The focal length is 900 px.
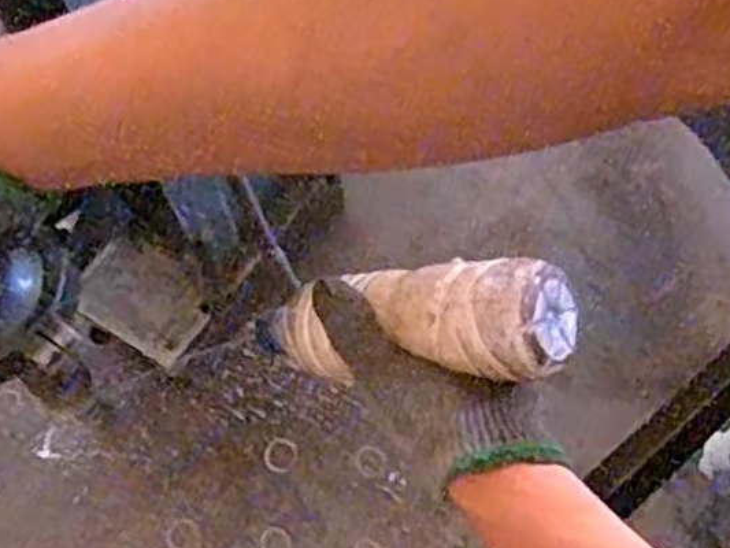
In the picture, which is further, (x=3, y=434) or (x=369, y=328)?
(x=3, y=434)

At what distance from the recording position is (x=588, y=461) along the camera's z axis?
73.2 centimetres

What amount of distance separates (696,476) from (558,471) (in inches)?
12.39

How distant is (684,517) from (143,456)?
17.27 inches

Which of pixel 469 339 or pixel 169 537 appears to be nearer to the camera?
pixel 469 339

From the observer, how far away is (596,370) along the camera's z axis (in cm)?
76.7

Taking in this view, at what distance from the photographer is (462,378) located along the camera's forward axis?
47.2 centimetres

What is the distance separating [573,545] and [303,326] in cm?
22.2

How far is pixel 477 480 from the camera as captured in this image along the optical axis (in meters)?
0.44

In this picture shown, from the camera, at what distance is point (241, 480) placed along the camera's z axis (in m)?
0.72

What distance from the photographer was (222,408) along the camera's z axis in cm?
75.0

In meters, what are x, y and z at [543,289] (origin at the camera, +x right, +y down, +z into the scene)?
(0.091, 0.008, 0.452)

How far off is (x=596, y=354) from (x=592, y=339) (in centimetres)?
1.4

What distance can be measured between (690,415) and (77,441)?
0.51 metres

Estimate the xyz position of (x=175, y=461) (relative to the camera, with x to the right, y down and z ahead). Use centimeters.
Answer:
(-15.4, 15.4, 73.6)

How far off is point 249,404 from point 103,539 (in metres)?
0.16

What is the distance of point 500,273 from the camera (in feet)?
1.50

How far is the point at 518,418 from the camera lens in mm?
466

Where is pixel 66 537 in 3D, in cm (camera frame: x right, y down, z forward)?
(-23.7, 21.1, 71.8)

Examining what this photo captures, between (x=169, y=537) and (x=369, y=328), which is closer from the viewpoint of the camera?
(x=369, y=328)

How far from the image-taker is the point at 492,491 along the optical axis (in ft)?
1.43
